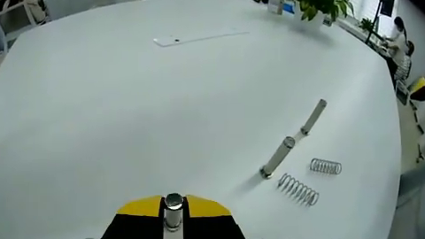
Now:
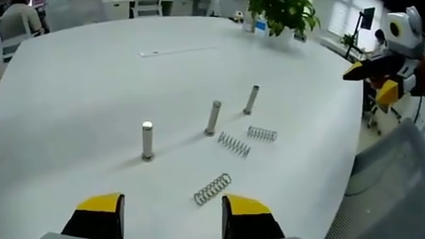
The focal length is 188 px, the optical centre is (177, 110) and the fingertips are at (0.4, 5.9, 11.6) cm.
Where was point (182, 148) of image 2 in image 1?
[238, 199]
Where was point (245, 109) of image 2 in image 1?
[303, 128]
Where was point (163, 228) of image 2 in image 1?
out of view
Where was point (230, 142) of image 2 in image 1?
[293, 187]
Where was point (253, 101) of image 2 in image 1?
[316, 119]
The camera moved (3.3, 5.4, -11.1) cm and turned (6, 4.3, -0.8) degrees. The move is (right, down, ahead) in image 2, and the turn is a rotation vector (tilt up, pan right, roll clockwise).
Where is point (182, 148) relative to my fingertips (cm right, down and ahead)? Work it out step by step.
In image 1: (238, 199)
Lens distortion: too large to triangulate
Depth ≈ 26.5 cm
Right of the camera = (x - centre x) · depth / focal length = (182 - 177) · 26.5 / 188 = 0.7 cm
Down from the camera = (y - centre y) · depth / focal length = (148 - 110) · 26.5 / 188 = 5.4 cm
Offset = (right, down, depth) - fingertips = (0.7, 5.4, 26.5) - (0.4, 5.9, 11.6) = (0.3, -0.5, 14.9) cm
Between the fingers? no
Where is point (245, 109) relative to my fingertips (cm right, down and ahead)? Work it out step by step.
In image 1: (303, 128)
Lens distortion: too large to triangulate
Depth ≈ 34.3 cm
Right of the camera ≈ 13.2 cm
Down from the camera ≈ -0.3 cm
Offset = (right, down, depth) - fingertips = (13.2, -0.3, 34.3) - (0.4, 5.9, 11.6) = (12.8, -6.2, 22.7) cm
Between the fingers? no
